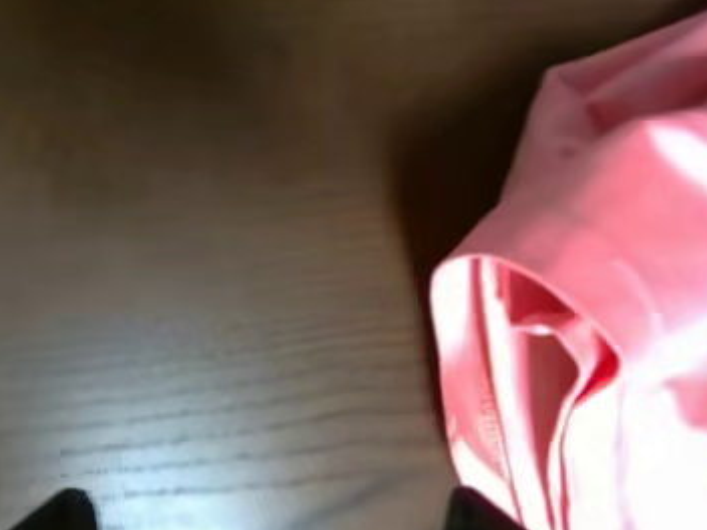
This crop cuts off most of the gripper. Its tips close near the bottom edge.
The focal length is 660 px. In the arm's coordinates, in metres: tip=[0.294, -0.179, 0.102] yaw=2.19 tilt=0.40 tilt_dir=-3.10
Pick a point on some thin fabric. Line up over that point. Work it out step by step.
Thin fabric: pixel (665, 290)
Going straight down, the gripper lands at: (171, 356)
Gap right in the image: about 0.125 m
Gap up in the image: about 0.026 m
Image right, in the arm's axes = (cos(yaw), sin(yaw)) = (cos(2.19), sin(2.19)) = (-0.580, 0.814)
Image up, in the arm's axes = (-sin(yaw), cos(yaw)) = (-0.814, -0.580)
Move = gap right * image right + gap up * image up = 0.125 * (-0.580, 0.814) + 0.026 * (-0.814, -0.580) = (-0.094, 0.087) m
Target = tip + move = (0.294, -0.179) + (-0.094, 0.087) = (0.200, -0.092) m
Length of the move = sqrt((-0.094)^2 + 0.087^2) = 0.128 m
Lined up to begin with (within 0.02 m)? 0.128 >= 0.02, so no
